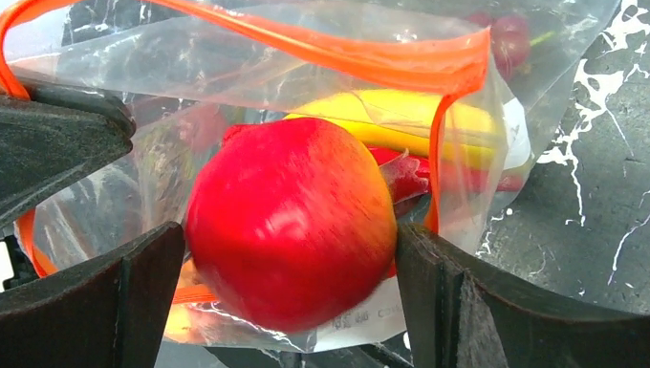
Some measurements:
[request] Which of the point at <65, 97> and the point at <64, 335> is at the greater distance from the camera?
[reply] The point at <65, 97>.
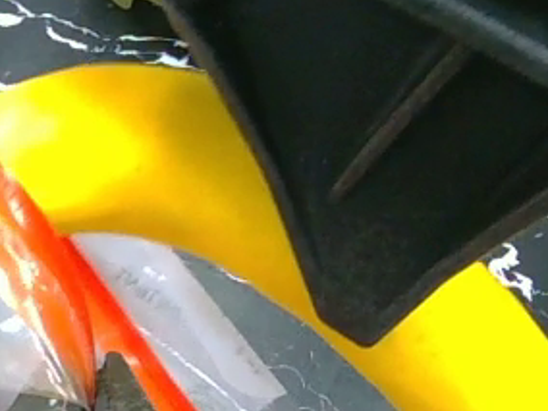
[request] Which of the point at <128, 41> and the point at <174, 87> is at the greater distance from the camera?
[reply] The point at <128, 41>.
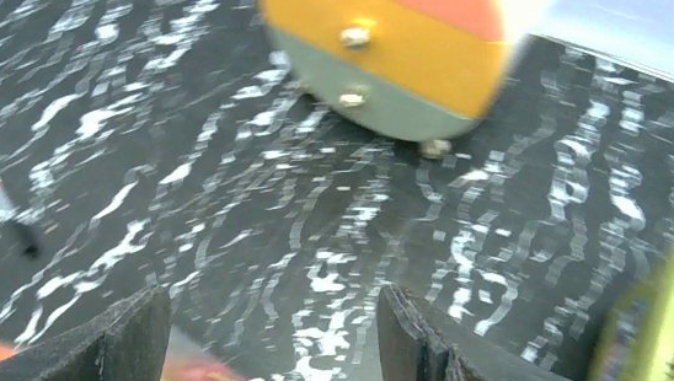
[request] Which of the point at <619, 109> and the point at <63, 241> is at the greater distance from the camera?
[reply] The point at <619, 109>.
